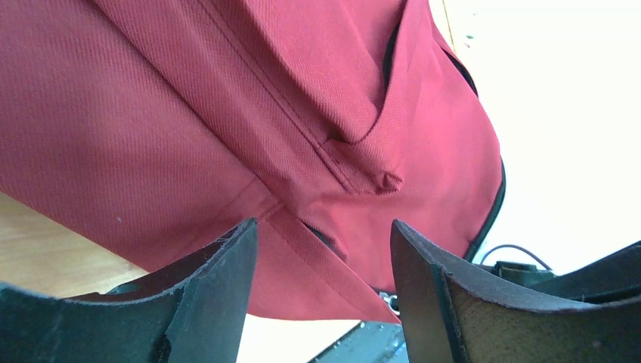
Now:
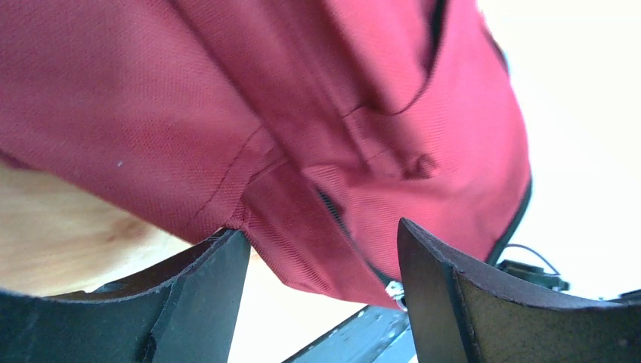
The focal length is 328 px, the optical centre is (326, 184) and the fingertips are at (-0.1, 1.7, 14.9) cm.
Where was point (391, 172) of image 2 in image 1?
[365, 190]
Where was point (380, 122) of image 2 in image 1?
[346, 151]
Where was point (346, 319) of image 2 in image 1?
[348, 331]
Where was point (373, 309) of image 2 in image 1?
[371, 322]
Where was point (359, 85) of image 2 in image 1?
[323, 122]
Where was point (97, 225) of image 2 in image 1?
[109, 260]
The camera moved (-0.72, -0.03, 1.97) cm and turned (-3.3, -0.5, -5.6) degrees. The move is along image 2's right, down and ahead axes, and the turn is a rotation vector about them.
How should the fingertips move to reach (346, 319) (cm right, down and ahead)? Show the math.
Same point in image 1: (348, 331)
Lens distortion: small
Corrected for the turn = (348, 331) rotated by (3.3, 0.5, 5.6) degrees = (337, 310)
Shift in x = 337 − 346 = -9 px, too small to triangulate
Depth by eye ≈ 30.0 cm
Right of the camera = (x − centre x) × depth / focal length = (346 − 326) × 30.0 / 328 = 1.8 cm
Down from the camera = (y − centre y) × depth / focal length = (319 − 184) × 30.0 / 328 = 12.3 cm
Offset = (right, down, depth) − fingertips = (1.8, 12.3, 30.0) − (-0.1, 1.7, 14.9) = (1.9, 10.6, 15.1) cm
Is that point where the fingertips would close? no
